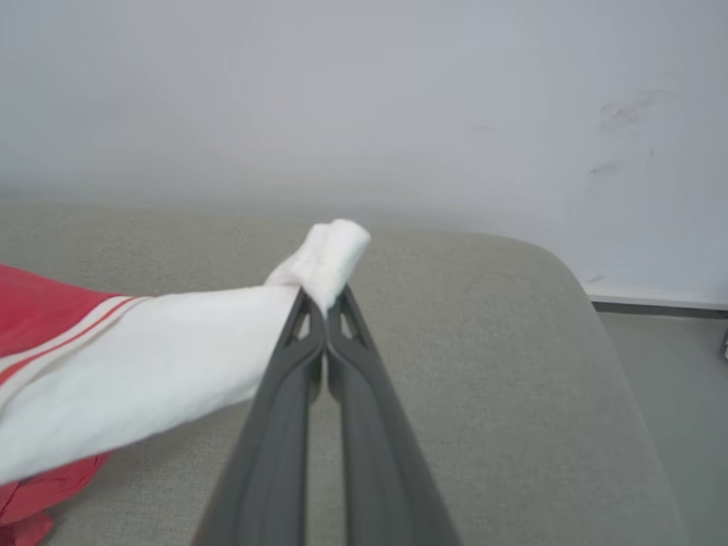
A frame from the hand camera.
From the lens, the spot at pixel column 685, row 229 is about six hundred ninety-five millimetres away.
In this image, the depth of the spot at pixel column 723, row 286 is roughly eight hundred twenty-seven millimetres.
In the comparison between the spot at pixel column 573, row 88 and the spot at pixel column 506, row 388, the closer to the camera is the spot at pixel column 506, row 388.
The z-distance from the camera to the spot at pixel column 89, row 76 is four hundred thirty-seven millimetres.
The depth at the spot at pixel column 684, row 54 is four hundred sixty-eight millimetres.
The distance between the lens and the spot at pixel column 610, row 465 is three hundred thirty-two millimetres.
The 3D distance between the spot at pixel column 89, row 76 and the spot at pixel column 573, row 88 comes to six hundred thirty millimetres.
